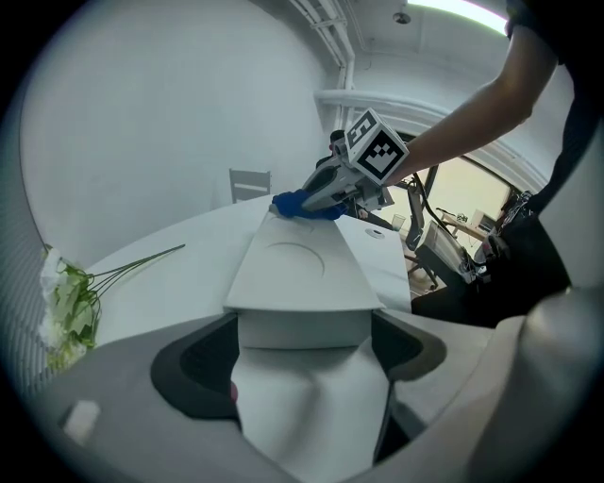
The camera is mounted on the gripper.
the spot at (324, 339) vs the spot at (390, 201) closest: spot at (324, 339)
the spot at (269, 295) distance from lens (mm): 111
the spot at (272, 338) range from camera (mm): 120
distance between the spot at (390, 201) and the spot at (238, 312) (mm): 308
